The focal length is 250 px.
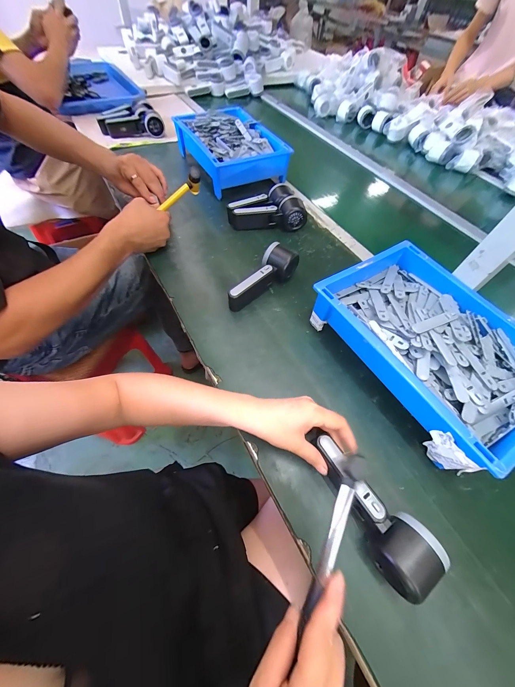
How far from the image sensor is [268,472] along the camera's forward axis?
31.6 centimetres

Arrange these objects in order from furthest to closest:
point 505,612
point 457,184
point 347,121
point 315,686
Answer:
point 347,121 → point 457,184 → point 505,612 → point 315,686

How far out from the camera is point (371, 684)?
233 millimetres

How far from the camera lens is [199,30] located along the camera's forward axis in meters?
1.035

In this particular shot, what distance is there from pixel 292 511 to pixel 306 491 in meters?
0.029

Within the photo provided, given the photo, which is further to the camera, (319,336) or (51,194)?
(51,194)

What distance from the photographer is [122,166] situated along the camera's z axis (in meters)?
0.504

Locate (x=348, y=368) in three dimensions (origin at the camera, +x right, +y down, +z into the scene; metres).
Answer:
(0.149, 0.041, 0.405)

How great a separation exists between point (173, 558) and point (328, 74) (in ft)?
5.623

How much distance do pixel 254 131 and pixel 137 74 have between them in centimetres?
85.4

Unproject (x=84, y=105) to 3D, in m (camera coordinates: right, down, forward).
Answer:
(-0.549, -0.757, 0.788)

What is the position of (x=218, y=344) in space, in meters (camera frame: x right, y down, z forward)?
(-0.064, 0.002, 0.413)

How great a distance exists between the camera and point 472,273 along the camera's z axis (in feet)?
1.237

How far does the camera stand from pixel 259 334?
1.399 ft

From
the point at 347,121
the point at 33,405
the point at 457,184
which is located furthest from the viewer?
the point at 347,121

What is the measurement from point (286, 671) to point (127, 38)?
6.234ft

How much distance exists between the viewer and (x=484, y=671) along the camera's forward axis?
241mm

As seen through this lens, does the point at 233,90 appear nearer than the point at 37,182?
No

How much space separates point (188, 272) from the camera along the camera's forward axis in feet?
1.634

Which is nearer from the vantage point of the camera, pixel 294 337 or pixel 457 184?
pixel 294 337

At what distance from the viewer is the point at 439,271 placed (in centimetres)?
41.2

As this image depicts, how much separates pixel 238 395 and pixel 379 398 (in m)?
0.218

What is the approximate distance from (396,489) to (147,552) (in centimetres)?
29.0
